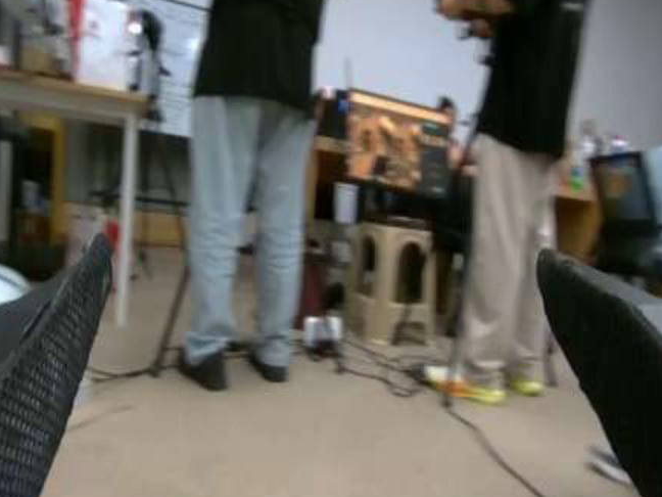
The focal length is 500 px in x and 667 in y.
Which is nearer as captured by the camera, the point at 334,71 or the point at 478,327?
the point at 478,327

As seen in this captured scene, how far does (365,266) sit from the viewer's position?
2.180 m

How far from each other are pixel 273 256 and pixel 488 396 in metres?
0.739

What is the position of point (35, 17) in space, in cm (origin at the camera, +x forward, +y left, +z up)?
(126.2, 77.7, 45.4)

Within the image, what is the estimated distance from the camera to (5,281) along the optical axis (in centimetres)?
113.1

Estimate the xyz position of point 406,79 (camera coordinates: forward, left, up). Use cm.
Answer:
(481.3, -68.9, 118.7)

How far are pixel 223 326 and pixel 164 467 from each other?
0.435 m

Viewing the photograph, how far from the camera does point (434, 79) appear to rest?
4902mm

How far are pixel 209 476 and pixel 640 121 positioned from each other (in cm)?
572.4

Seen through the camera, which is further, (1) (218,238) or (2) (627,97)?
(2) (627,97)

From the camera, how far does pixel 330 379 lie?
1.578m

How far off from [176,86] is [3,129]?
1.508 metres

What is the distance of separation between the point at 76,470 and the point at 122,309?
95.1 cm

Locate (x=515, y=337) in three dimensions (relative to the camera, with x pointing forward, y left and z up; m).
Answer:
(1.696, -0.604, -0.223)

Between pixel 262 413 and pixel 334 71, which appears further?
pixel 334 71

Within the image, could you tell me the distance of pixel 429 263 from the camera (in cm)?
204.1

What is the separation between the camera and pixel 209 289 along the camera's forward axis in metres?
1.338

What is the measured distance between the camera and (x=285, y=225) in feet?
4.796

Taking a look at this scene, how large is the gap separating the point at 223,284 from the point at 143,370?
12.03 inches

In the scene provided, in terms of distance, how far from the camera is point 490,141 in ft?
5.021

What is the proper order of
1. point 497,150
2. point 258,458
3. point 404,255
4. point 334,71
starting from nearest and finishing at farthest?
point 258,458
point 497,150
point 404,255
point 334,71

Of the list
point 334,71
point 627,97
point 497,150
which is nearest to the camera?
point 497,150

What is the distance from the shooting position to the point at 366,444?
3.980 feet
